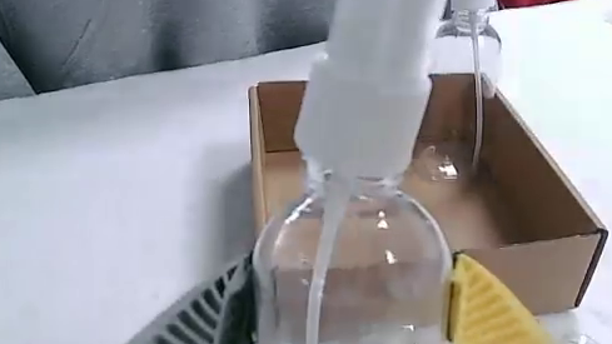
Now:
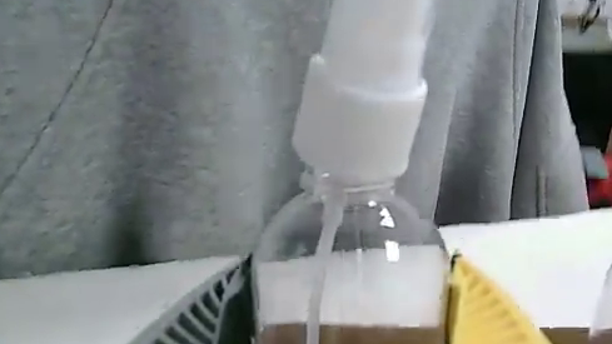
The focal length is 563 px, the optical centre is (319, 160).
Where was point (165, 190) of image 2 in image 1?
[189, 18]
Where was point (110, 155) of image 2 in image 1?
out of view
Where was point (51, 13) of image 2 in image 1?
out of view
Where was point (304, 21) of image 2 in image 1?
out of view
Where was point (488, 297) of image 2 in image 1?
on the gripper
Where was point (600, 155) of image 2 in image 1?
out of view
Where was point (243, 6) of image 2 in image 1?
out of view
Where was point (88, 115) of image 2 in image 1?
out of view
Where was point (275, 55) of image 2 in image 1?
out of view
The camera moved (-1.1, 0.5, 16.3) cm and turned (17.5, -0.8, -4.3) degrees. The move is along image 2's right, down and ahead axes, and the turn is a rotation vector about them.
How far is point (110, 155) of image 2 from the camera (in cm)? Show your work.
Same point in image 1: out of view, so can't triangulate
Depth by eye ≈ 27.7 cm
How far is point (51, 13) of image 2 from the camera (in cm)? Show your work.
Same point in image 1: out of view, so can't triangulate
Depth by eye ≈ 24.4 cm
